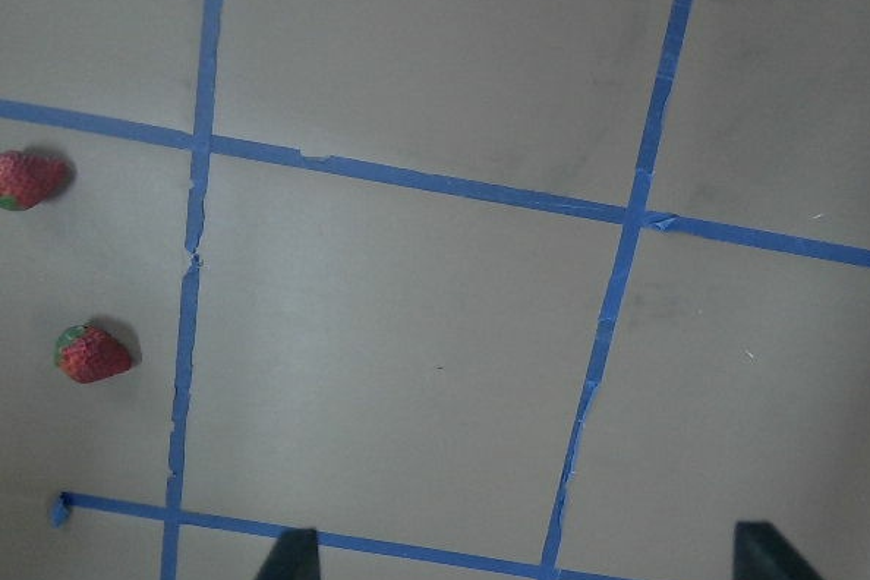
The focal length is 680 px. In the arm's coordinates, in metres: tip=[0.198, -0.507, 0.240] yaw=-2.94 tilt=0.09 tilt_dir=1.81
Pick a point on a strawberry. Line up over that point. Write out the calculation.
Strawberry: at (90, 353)
Spot straight below the gripper: (494, 315)
Gap right in the image ≈ -0.225 m
Gap up in the image ≈ -0.011 m
Image right, in the arm's axes = (cos(yaw), sin(yaw)) = (cos(-2.94), sin(-2.94)) = (-0.980, -0.200)
Image up, in the arm's axes = (-sin(yaw), cos(yaw)) = (0.200, -0.980)
Move = gap right × image right + gap up × image up = -0.225 × (-0.980, -0.200) + (-0.011) × (0.200, -0.980) = (0.218, 0.056) m
Target = tip + move = (0.198, -0.507) + (0.218, 0.056) = (0.416, -0.451) m
Length of the move = √(0.218² + 0.056²) = 0.225 m
Lined up to begin with (within 0.02 m)? 0.225 ≥ 0.02, so no
